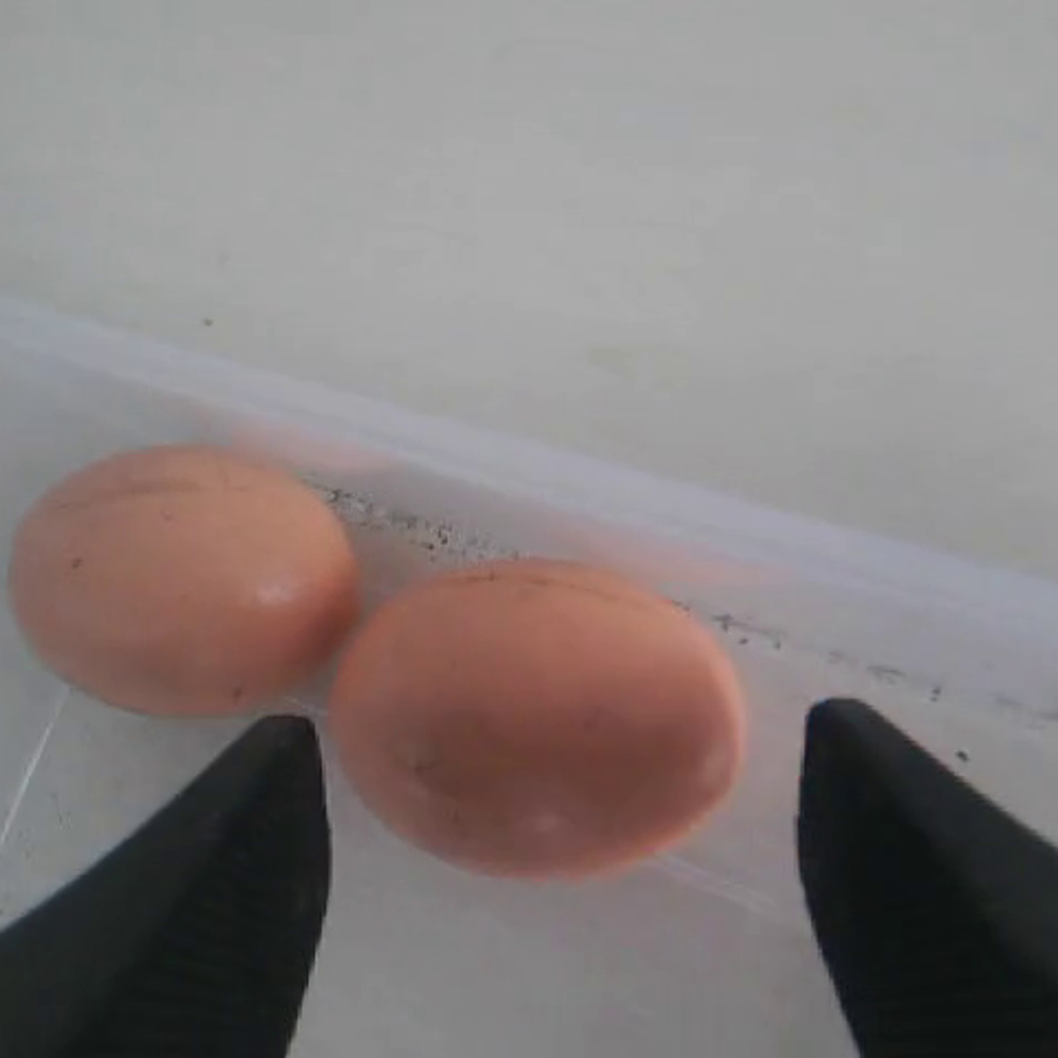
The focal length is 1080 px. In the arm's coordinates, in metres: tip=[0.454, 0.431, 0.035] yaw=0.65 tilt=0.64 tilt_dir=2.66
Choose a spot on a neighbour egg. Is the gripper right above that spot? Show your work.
Neighbour egg: pixel (177, 578)
Where the gripper would land: (587, 786)
Error right in the image ≈ -0.062 m
Error up in the image ≈ 0.028 m
Image right, in the arm's axes = (cos(yaw), sin(yaw)) = (cos(0.65), sin(0.65)) = (0.796, 0.605)
Image up, in the arm's axes = (-sin(yaw), cos(yaw)) = (-0.605, 0.796)
Move = error right × image right + error up × image up = -0.062 × (0.796, 0.605) + 0.028 × (-0.605, 0.796) = (-0.066, -0.015) m
Target = tip + move = (0.454, 0.431) + (-0.066, -0.015) = (0.388, 0.416) m
Distance to move = √((-0.066)² + (-0.015)²) = 0.068 m
Lined up (within 0.02 m)? 0.068 ≥ 0.02, so no
